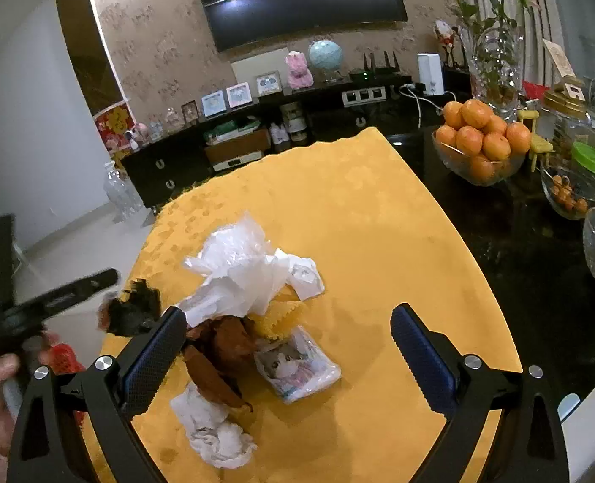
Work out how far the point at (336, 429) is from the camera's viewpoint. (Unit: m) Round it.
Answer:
Around 0.17 m.
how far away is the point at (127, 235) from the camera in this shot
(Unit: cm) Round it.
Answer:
Around 140 cm.
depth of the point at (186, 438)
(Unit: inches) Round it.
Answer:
Around 7 in.
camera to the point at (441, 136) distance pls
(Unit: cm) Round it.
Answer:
Around 36 cm.
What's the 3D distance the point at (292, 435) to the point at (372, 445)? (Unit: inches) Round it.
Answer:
Around 3 in.
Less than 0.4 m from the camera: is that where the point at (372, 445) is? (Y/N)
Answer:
Y.
